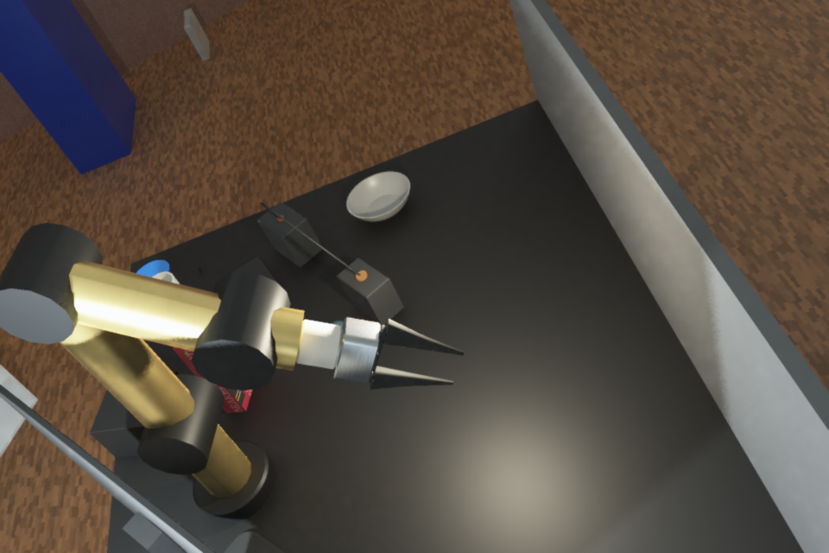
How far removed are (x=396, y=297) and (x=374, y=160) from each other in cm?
200.0

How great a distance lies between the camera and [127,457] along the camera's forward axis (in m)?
1.499

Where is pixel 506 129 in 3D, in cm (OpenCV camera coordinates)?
(19.2, -30.8, 178.5)

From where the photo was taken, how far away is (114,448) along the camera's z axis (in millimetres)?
1481

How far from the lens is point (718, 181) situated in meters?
2.741

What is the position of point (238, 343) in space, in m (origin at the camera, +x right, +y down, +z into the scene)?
(-0.204, 0.078, 0.992)

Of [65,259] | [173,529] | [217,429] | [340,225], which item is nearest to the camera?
[173,529]

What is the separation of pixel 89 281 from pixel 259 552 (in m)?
0.501

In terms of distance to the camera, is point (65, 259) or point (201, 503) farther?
point (201, 503)

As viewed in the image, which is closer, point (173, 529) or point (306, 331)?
point (173, 529)

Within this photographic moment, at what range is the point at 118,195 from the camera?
3.898 metres

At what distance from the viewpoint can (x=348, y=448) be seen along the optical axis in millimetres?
1355

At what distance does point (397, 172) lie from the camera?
1.740 m

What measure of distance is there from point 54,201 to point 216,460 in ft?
10.443

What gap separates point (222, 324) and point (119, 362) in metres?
0.188

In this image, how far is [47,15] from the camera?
12.309ft

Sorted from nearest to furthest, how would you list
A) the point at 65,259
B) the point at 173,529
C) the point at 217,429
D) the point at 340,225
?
the point at 173,529
the point at 65,259
the point at 217,429
the point at 340,225

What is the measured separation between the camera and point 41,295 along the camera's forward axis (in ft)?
3.190

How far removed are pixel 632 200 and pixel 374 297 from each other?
474 millimetres

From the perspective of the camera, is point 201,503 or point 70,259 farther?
point 201,503

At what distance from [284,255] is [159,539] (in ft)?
2.653

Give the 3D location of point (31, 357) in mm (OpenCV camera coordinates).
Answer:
(-1474, 311, 3290)

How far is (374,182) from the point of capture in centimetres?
176.3
